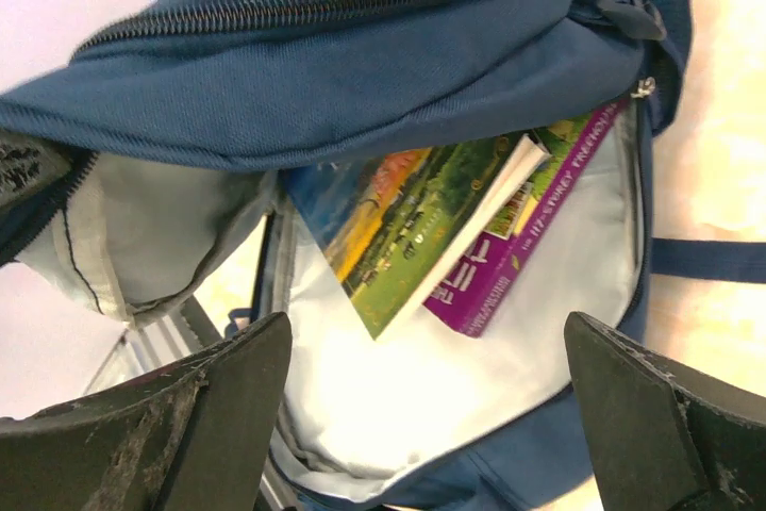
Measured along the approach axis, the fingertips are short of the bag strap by 8.2cm.
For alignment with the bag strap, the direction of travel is right.
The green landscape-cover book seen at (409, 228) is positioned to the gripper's left.
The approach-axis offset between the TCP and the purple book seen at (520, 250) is 11.1cm.
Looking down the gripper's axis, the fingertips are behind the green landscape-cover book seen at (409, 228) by 11.3cm.
